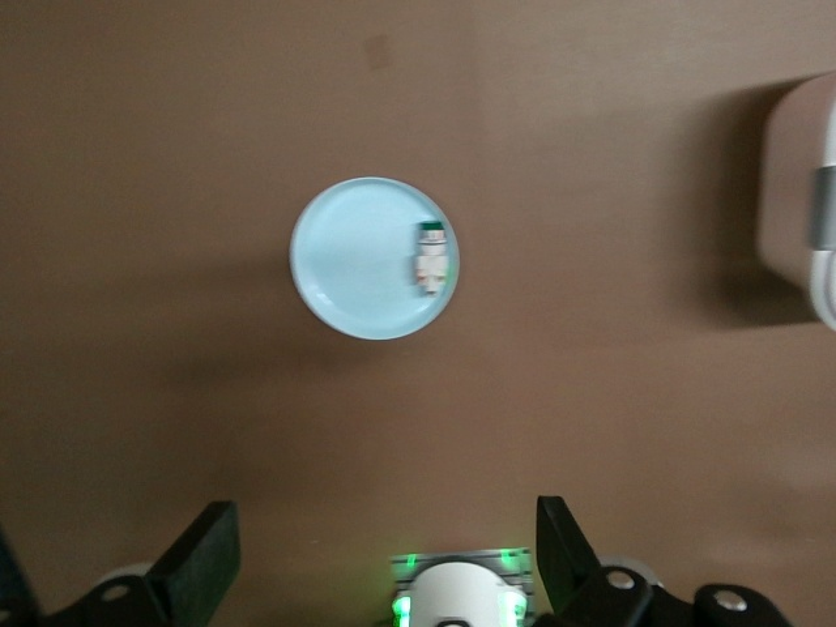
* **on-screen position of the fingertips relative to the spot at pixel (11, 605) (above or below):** Above
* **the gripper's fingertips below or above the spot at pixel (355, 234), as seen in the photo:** Below
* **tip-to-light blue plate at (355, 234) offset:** Left 2.6 inches / up 4.8 inches / forward 16.4 inches
